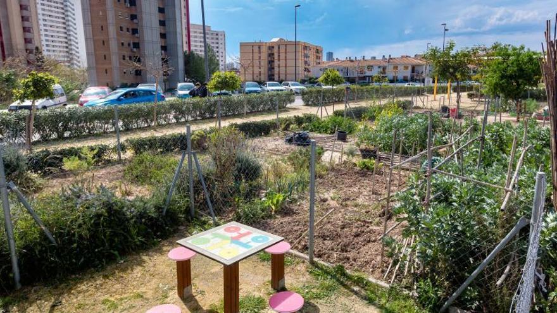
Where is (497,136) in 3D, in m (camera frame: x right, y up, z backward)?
(4.25, 0.38, -7.25)

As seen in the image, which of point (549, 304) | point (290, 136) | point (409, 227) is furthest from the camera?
point (290, 136)

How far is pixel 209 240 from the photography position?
12.6 ft

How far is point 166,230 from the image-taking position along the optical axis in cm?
543

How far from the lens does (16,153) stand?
7051 millimetres

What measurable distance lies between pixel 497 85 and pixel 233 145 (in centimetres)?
1536

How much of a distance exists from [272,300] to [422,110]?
1991cm

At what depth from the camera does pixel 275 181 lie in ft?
22.6

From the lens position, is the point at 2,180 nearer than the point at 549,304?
No

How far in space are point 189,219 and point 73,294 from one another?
2152mm

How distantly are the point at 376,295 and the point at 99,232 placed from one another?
11.0ft

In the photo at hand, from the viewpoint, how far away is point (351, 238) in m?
5.13

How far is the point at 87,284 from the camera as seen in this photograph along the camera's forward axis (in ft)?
13.6

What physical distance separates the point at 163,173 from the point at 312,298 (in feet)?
13.2

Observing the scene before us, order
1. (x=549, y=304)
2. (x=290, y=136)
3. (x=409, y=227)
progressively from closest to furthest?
(x=549, y=304) → (x=409, y=227) → (x=290, y=136)

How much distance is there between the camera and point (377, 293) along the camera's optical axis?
3.93 metres

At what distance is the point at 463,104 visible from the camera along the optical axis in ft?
93.8

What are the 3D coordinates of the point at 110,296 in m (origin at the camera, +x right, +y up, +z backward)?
(-1.77, -1.47, -3.95)

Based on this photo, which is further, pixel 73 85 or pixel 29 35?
pixel 29 35

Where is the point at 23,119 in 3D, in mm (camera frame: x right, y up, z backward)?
(-7946, 1142, -11656)

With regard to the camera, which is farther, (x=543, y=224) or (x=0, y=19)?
(x=0, y=19)

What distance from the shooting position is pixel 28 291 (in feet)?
13.1

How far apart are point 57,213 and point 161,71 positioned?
49.3 feet
